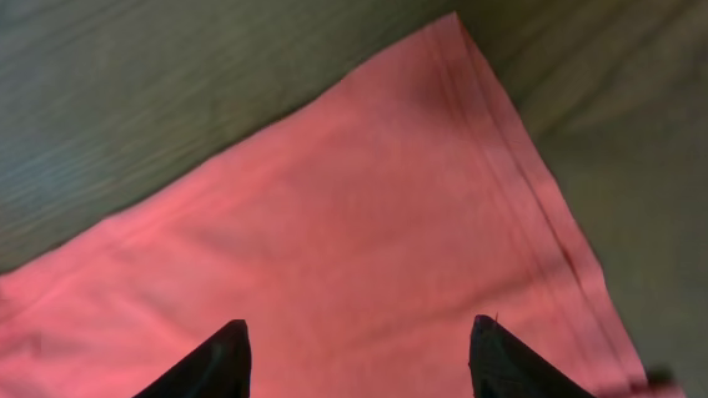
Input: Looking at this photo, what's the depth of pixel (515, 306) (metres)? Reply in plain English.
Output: The range from the camera to pixel (515, 306) is 0.210 m.
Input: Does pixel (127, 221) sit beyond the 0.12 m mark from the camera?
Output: yes
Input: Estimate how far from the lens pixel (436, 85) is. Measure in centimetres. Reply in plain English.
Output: From the lens, pixel (436, 85) is about 22.4 cm away.
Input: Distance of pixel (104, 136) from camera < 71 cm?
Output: yes
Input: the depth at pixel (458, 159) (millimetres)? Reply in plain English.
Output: From the viewpoint of this photo, pixel (458, 159) is 219 mm away.
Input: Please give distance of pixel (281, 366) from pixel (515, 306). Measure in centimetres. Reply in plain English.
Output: The distance of pixel (281, 366) from pixel (515, 306) is about 14.0 cm.
